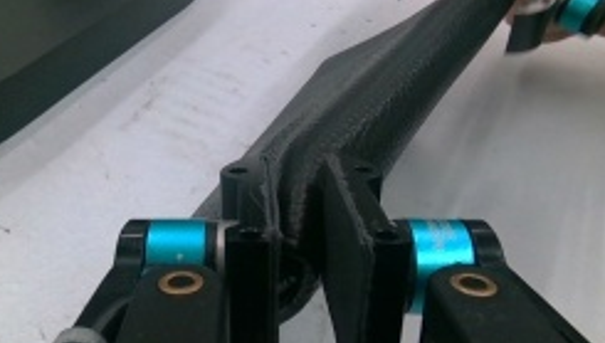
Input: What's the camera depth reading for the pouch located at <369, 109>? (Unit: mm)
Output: 144
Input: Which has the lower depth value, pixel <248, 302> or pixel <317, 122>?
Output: pixel <248, 302>
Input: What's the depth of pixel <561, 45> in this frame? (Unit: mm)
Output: 402
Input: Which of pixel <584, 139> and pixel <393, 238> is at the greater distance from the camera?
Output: pixel <584, 139>
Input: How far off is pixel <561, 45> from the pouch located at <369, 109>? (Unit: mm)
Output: 315
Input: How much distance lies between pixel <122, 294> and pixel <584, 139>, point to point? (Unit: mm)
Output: 311
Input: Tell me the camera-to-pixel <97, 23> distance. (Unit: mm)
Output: 248
